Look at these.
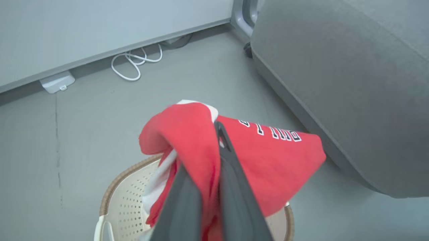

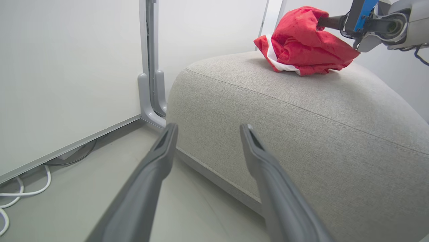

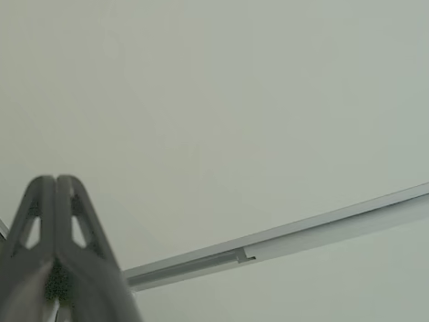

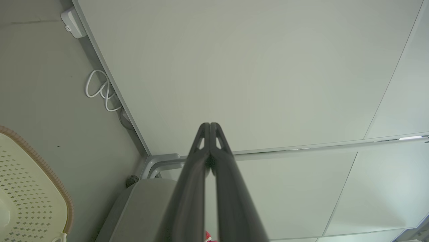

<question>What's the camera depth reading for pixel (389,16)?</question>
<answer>I'd estimate 21.0 inches.</answer>
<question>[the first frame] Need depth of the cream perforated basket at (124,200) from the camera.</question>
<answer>12.0 inches, roughly.</answer>
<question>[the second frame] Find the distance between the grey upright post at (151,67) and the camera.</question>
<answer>Its depth is about 24.8 inches.</answer>
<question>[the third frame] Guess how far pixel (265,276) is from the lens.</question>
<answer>Estimated at 39.6 inches.</answer>
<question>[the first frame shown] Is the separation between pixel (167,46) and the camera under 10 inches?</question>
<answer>No</answer>
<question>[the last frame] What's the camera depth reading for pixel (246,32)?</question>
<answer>The camera is 23.3 inches from pixel (246,32).</answer>
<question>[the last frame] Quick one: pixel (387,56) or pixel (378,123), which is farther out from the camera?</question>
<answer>Pixel (378,123), by depth.</answer>
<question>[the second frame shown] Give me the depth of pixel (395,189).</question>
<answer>Maybe 8.3 inches.</answer>
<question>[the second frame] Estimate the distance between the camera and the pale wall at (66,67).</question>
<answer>Close to 15.7 inches.</answer>
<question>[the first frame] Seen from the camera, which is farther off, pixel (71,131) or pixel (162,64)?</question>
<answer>Farther: pixel (162,64)</answer>
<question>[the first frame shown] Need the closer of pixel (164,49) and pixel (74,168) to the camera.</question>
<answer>Closer: pixel (74,168)</answer>
